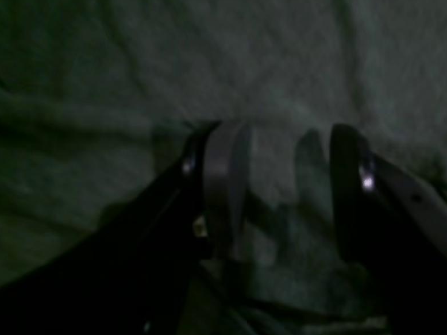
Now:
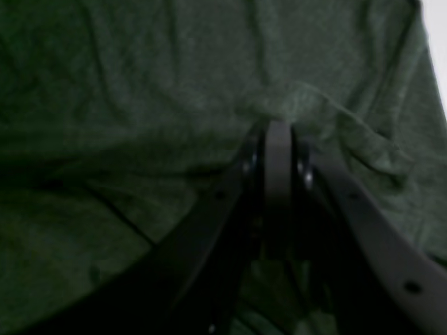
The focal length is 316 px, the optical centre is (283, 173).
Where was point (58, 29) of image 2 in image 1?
out of view
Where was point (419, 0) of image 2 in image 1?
out of view
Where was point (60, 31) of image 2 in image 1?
out of view
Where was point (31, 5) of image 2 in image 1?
out of view
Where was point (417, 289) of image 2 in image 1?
on the gripper
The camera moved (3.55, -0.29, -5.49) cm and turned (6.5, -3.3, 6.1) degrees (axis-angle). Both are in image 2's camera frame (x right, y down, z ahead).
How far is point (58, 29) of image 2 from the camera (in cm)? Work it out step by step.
Same point in image 1: out of view, so can't triangulate
Depth by eye ≈ 20.8 cm
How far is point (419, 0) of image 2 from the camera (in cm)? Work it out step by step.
Same point in image 1: out of view, so can't triangulate
Depth by eye ≈ 18.3 cm
